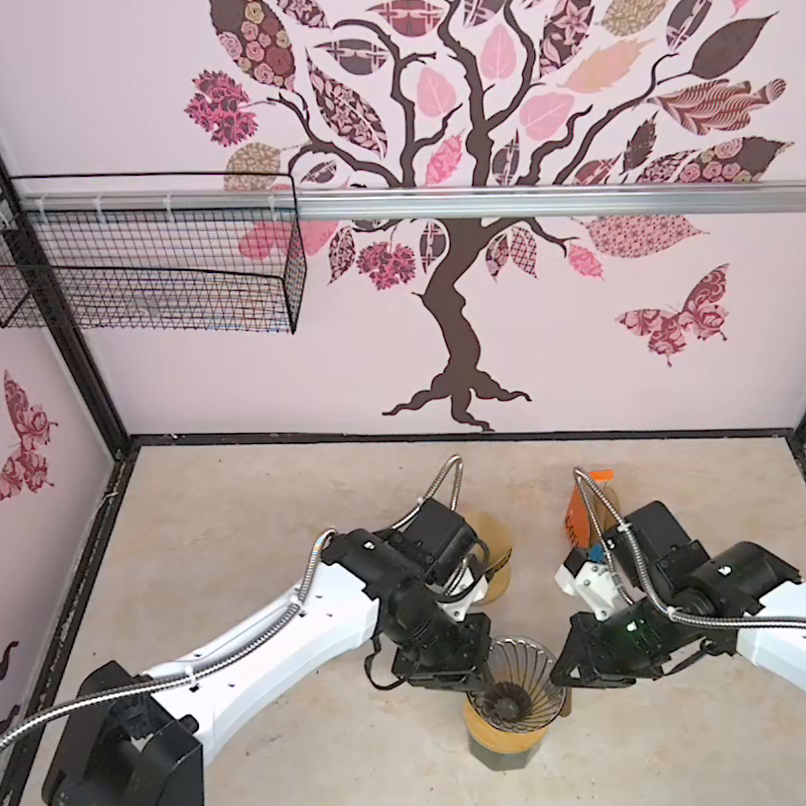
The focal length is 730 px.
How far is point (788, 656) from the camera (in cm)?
53.3
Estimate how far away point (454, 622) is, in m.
0.720
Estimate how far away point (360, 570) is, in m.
0.586
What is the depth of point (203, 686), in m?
0.472
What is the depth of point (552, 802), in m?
0.858
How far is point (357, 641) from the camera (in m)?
0.578
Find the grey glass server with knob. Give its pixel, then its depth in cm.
(501, 760), 85.9 cm
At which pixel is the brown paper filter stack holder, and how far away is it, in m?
(586, 520), 1.013 m
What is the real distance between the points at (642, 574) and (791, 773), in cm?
42.7
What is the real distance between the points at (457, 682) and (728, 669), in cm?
44.6
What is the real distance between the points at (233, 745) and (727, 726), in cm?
61.9
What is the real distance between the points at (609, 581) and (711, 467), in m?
0.549
